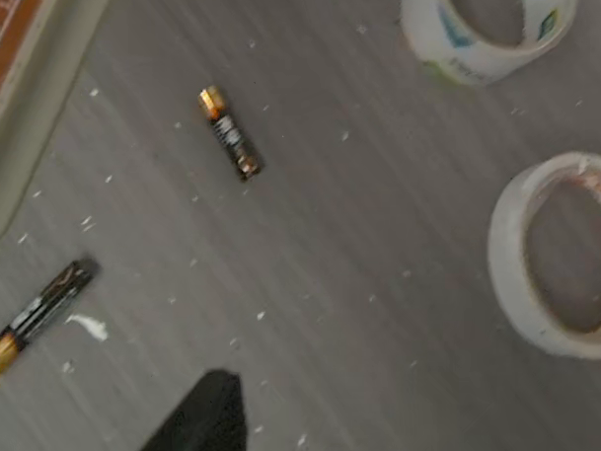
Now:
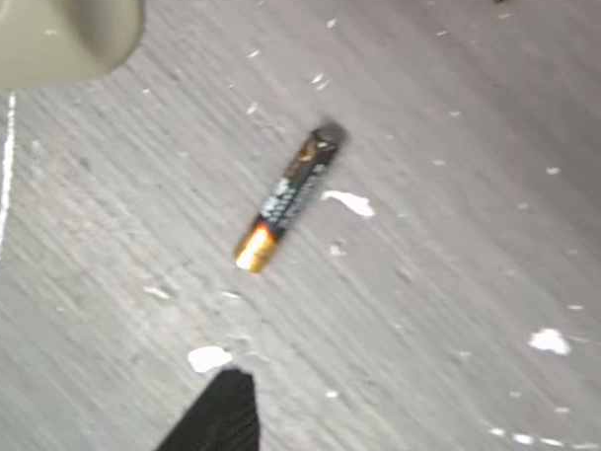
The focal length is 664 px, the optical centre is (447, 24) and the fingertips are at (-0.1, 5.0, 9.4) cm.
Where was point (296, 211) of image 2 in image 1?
[41, 327]
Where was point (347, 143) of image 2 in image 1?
[99, 275]
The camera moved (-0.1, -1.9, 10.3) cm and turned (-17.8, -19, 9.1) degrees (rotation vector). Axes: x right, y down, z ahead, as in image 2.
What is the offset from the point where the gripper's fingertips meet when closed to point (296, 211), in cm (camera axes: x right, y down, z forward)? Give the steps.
Same point in image 1: (41, 327)
Lens distortion: small, but non-square pixels can throw off triangulation
Depth ≈ 20.2 cm
Right of the camera ≈ -4.6 cm
Down from the camera ≈ 5.3 cm
Offset = (right, down, depth) - fingertips = (-4.6, 5.3, 20.2) - (-0.1, 5.0, 9.4) = (-4.5, 0.3, 10.8) cm
Would the fingertips close on that exact spot? no
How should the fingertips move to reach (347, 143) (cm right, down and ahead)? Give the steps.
Same point in image 1: (99, 275)
Lens distortion: small, but non-square pixels can throw off triangulation
Depth ≈ 21.2 cm
Right of the camera ≈ -3.2 cm
Down from the camera ≈ 3.5 cm
Offset = (right, down, depth) - fingertips = (-3.2, 3.5, 21.2) - (-0.1, 5.0, 9.4) = (-3.1, -1.5, 11.8) cm
Would the fingertips close on that exact spot? no
